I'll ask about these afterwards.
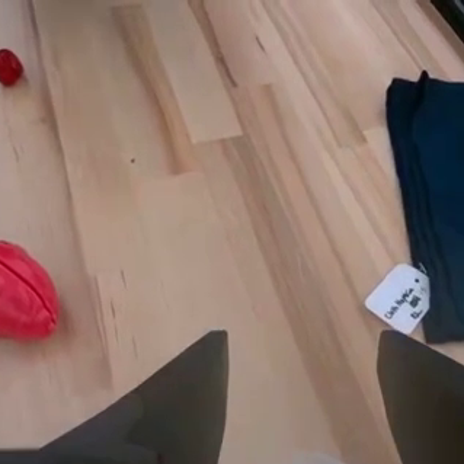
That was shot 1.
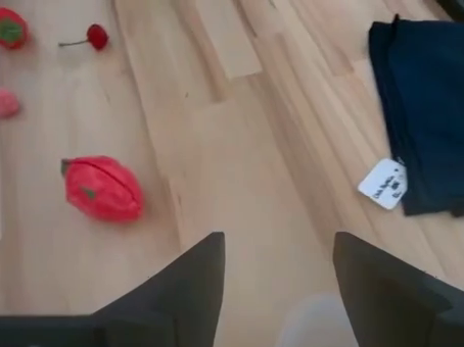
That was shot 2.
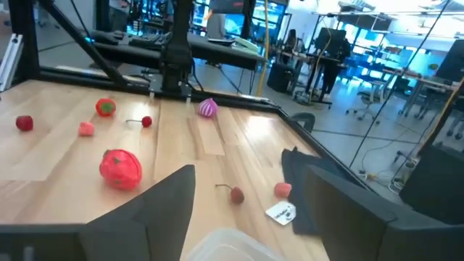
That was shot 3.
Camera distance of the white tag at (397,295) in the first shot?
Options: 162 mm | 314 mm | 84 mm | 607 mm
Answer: 314 mm
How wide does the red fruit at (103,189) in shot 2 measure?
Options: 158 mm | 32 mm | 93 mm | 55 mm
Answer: 55 mm
